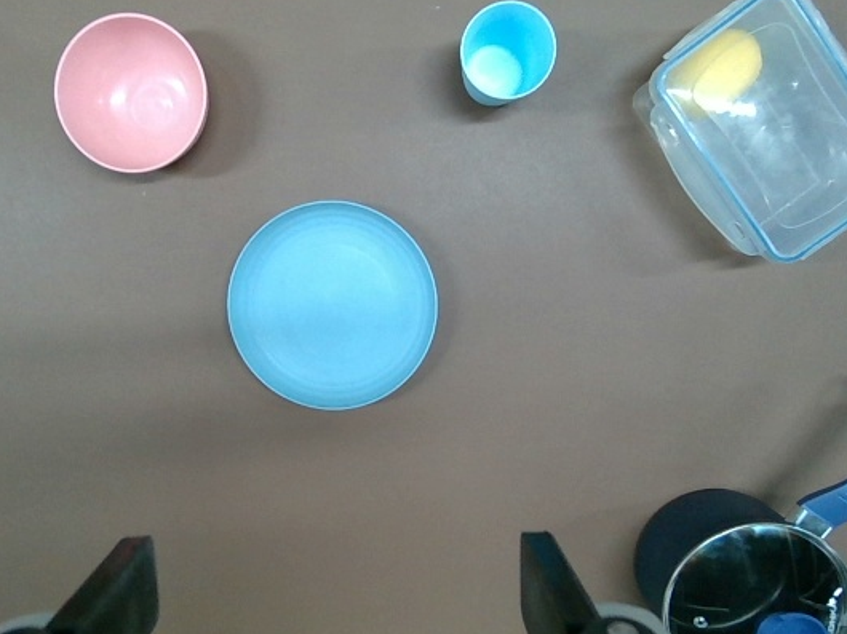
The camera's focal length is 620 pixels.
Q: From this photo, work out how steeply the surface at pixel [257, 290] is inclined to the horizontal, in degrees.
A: 20 degrees
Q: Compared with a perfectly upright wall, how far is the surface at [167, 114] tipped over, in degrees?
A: 87 degrees
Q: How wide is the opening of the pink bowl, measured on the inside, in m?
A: 0.12m
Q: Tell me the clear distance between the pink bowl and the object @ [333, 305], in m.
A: 0.10m
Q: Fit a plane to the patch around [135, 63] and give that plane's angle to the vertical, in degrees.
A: 55 degrees
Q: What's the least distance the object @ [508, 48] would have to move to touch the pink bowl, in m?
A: 0.23m
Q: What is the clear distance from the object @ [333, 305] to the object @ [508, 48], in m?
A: 0.13m
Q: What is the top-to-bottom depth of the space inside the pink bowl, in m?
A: 0.04m
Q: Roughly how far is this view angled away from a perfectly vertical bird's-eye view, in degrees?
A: 8 degrees
